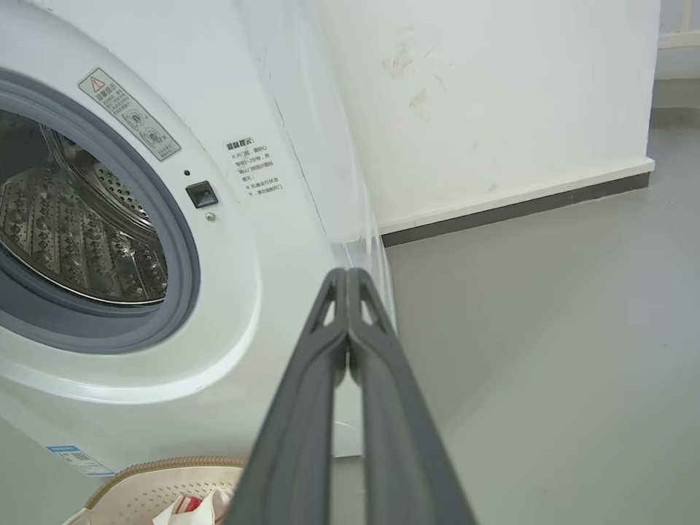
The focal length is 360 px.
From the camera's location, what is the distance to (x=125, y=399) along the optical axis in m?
0.49

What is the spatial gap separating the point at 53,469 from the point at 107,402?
446 mm

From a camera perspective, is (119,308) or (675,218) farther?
(675,218)

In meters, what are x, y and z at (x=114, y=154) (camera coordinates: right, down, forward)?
(-0.201, -0.093, 0.298)

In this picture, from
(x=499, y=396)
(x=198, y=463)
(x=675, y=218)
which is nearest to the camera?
(x=198, y=463)

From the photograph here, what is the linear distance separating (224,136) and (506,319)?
63.6 centimetres

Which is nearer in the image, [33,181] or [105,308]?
[105,308]

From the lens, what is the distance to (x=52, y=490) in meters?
0.69

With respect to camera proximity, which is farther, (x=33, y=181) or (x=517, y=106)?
(x=517, y=106)

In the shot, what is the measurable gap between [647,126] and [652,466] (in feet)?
2.42

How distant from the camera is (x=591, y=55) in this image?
742 mm

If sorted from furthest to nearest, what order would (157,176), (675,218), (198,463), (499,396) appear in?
(675,218) > (499,396) > (198,463) > (157,176)

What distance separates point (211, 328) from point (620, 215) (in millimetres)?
924

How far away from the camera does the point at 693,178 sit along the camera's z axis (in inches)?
34.00

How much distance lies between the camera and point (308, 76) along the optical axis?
0.41m

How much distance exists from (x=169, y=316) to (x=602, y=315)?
2.336 ft

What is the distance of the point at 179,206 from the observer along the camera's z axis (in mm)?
330

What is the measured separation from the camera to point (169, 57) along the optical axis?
239mm

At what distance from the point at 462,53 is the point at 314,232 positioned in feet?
2.17

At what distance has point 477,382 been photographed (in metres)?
0.63

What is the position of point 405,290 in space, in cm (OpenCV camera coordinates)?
(13.4, 6.7, 87.6)

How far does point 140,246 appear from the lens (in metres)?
0.73

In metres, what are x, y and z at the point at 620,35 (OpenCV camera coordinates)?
(0.557, -0.467, 0.718)
